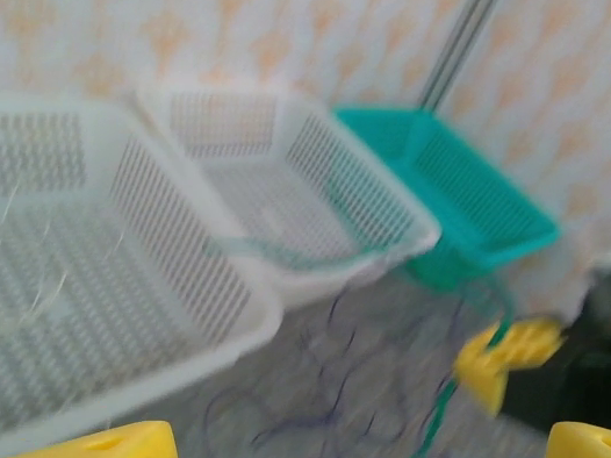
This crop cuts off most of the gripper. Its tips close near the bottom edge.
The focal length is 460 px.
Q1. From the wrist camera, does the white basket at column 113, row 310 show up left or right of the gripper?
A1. Left, judging by the image.

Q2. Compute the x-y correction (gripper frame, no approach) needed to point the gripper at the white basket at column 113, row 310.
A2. Move the gripper 23.9 cm left and 15.1 cm down.

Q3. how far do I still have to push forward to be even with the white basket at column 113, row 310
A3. 30.6 cm along the approach axis.

